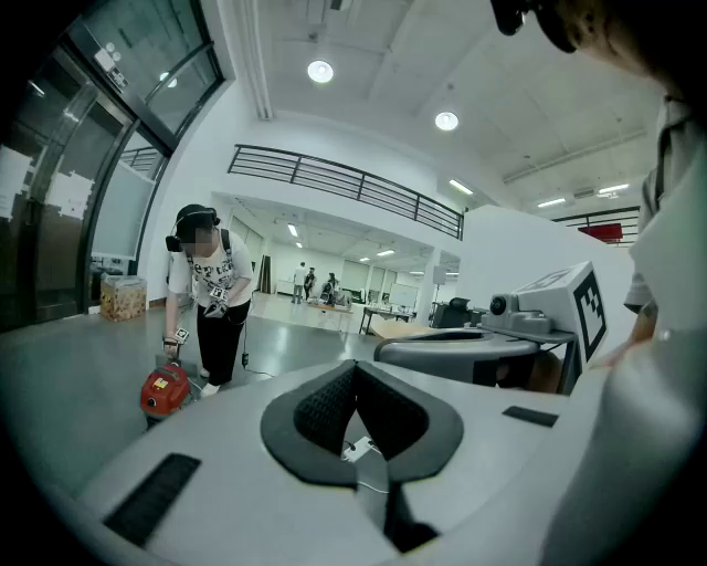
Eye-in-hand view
1. What is the distance between the camera and point [370, 337]?
3.57 m
2. Point [454, 163]: more than 9.2 m from the lens or not? Reply YES or NO.
NO
3. Depth comparison between point [340, 206] and point [277, 350]: which is farther?
point [340, 206]
4. Give an estimate of the distance between point [340, 206] and point [441, 282].
2.86 m
5. How far back from the lens is point [341, 296]?
3.89 m
6. Could you tell me how far apart point [370, 337] and point [277, 350] really are?
2.09 m
7. From the camera's point of view, is point [441, 282] more than 1.5 m away? Reply YES or NO.
YES
8. What's the range from the camera to point [285, 146]?
3.29 m
